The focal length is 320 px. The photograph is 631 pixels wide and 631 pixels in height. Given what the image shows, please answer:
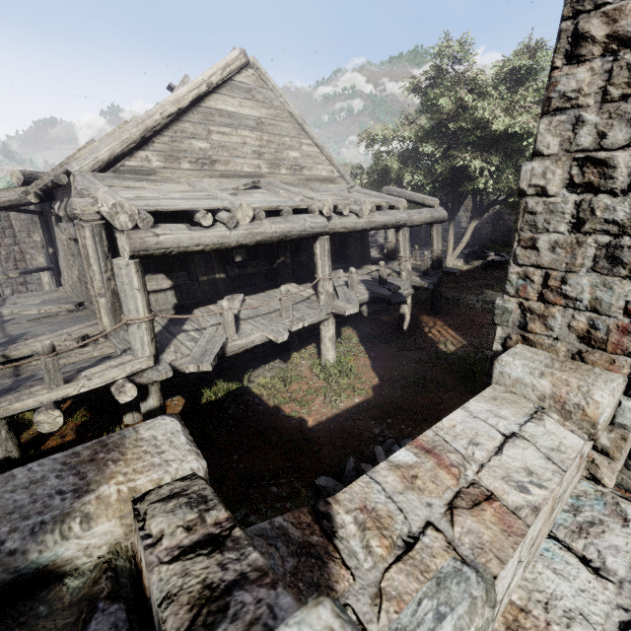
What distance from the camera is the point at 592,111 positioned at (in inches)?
100

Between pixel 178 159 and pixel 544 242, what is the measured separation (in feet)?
25.7

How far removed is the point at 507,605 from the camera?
2199 mm

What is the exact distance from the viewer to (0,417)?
4195mm

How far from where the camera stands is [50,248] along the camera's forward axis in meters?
11.4

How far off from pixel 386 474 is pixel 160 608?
1.68 m

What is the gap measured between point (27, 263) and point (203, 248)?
20871 millimetres

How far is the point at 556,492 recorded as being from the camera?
7.39ft

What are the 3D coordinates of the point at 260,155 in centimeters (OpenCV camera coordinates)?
(-157, -459, 904)

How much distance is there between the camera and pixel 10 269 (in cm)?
1898

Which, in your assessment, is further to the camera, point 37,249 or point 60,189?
point 37,249

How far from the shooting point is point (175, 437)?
48.8 inches

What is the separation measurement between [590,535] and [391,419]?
15.0 feet

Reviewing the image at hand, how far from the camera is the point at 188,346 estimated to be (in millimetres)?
6215

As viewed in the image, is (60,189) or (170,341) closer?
(170,341)

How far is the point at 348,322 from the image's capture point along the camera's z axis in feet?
41.3

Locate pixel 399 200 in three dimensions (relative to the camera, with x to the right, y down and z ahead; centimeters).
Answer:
(284, -387, 1062)

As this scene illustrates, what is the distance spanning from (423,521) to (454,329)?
10895mm

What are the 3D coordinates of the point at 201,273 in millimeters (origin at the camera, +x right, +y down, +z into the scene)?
(-2972, -1094, 8234)

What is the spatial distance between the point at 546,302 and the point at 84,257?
775cm

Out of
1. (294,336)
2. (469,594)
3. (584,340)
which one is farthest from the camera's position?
(294,336)

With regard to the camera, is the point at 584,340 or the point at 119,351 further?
the point at 119,351

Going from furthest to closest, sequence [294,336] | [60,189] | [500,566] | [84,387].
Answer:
1. [294,336]
2. [60,189]
3. [84,387]
4. [500,566]
